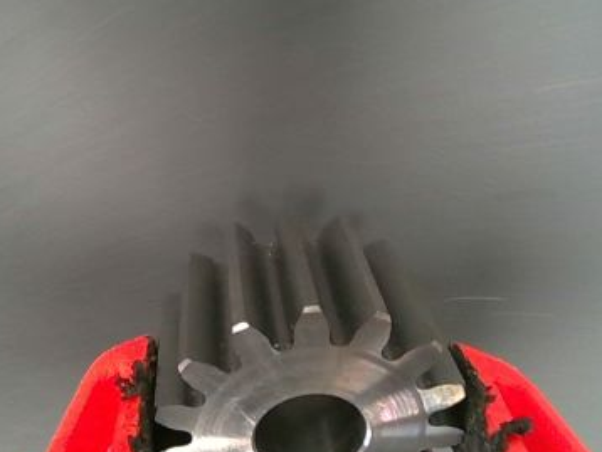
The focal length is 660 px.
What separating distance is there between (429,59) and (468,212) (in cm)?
3.1

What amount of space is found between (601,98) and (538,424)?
6.2cm

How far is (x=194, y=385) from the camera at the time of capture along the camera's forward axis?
0.264ft

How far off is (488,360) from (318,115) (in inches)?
1.81

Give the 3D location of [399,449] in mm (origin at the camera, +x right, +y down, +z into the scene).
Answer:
(13, 30, 89)

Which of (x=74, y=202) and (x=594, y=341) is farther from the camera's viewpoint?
(x=594, y=341)

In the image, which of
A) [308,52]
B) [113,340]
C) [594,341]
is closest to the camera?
[308,52]

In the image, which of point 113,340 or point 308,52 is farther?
point 113,340

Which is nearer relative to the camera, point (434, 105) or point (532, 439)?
point (532, 439)

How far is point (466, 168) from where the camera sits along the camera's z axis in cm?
11.8

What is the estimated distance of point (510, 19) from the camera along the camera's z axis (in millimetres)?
105

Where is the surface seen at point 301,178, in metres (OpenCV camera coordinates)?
(0.000, -0.008, 0.113)

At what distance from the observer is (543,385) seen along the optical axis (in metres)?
0.149

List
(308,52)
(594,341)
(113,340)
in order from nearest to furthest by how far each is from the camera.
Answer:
(308,52), (113,340), (594,341)

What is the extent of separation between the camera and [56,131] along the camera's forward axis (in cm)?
10.1

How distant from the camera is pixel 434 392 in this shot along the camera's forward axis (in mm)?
85

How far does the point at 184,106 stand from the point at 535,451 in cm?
6.8

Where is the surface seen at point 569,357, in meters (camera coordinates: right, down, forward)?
(0.057, 0.028, 0.145)

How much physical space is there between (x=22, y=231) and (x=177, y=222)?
0.027m

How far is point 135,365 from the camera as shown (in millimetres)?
85

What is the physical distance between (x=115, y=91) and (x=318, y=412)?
0.186ft

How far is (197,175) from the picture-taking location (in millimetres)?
109

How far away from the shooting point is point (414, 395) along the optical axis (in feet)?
0.280
